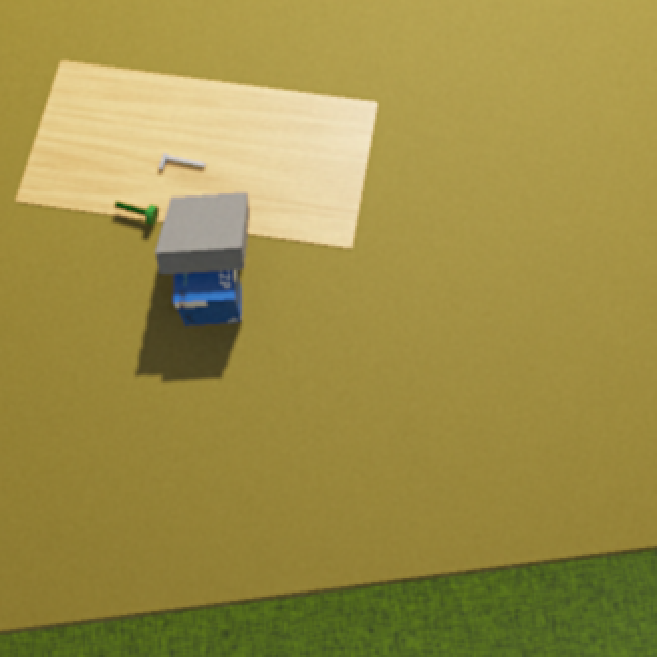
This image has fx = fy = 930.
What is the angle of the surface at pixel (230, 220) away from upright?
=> 54 degrees.
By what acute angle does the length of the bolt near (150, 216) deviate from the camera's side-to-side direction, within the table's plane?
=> 18 degrees.
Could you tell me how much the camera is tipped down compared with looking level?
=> 69 degrees.
